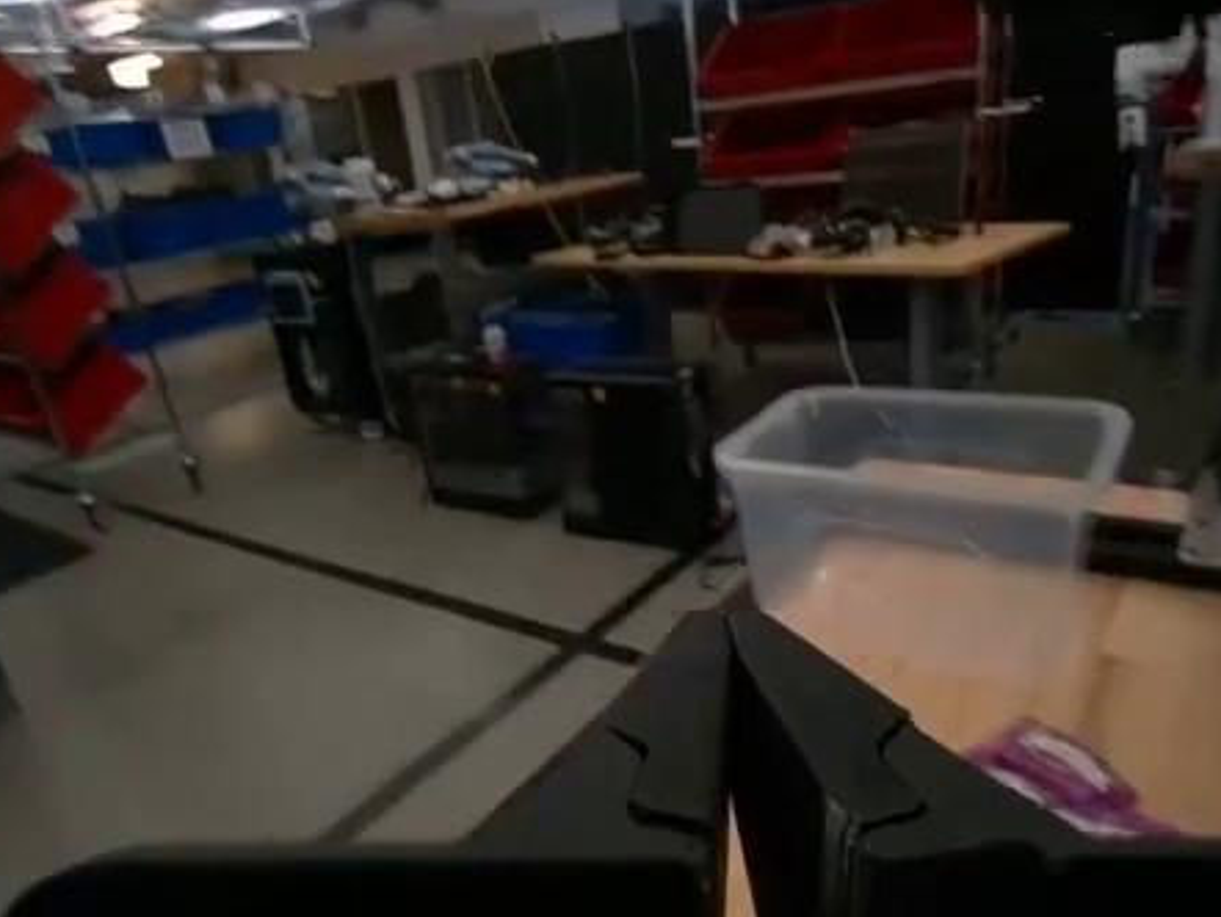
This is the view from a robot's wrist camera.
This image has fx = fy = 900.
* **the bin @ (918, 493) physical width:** 22.3 centimetres
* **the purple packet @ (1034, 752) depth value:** 51.1 centimetres
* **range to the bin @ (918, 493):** 55.2 centimetres
